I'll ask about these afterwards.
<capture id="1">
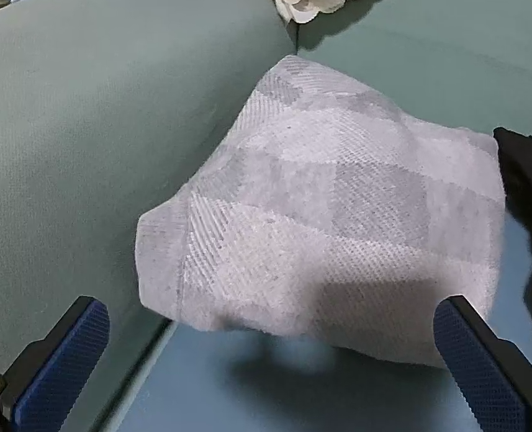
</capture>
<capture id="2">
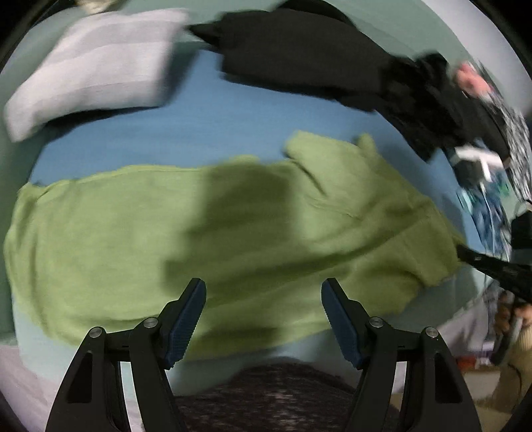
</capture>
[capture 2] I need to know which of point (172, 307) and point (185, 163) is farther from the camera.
Point (185, 163).
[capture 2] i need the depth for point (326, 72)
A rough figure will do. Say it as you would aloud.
Twenty-six centimetres.
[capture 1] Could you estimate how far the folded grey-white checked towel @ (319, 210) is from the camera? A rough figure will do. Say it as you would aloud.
Twenty-three centimetres.
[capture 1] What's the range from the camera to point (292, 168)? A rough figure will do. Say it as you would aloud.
Twenty-four centimetres.
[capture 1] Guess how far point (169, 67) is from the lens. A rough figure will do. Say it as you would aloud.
Twenty-six centimetres.
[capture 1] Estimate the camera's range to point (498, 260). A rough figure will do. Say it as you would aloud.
Twenty-four centimetres.
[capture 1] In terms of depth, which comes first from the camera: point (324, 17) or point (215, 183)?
Point (215, 183).
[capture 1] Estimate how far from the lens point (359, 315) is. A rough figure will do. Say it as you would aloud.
Twenty-two centimetres.
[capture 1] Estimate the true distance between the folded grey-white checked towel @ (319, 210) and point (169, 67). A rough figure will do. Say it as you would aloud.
Fifteen centimetres.
